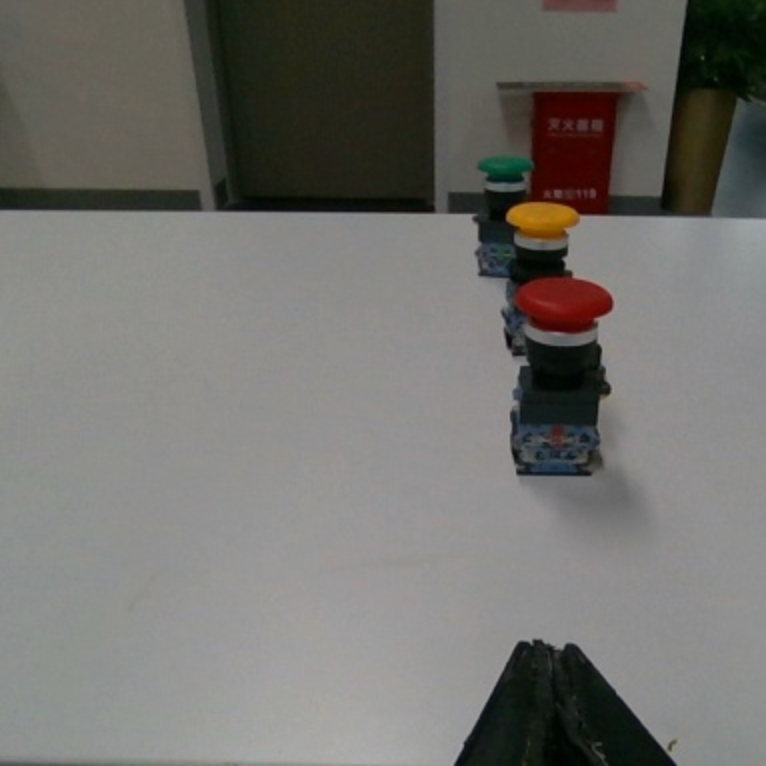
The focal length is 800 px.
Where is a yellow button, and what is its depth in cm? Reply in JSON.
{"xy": [541, 219], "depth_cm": 41.4}
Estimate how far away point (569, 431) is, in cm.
33.1
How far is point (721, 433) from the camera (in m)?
0.377
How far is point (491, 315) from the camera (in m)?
0.509
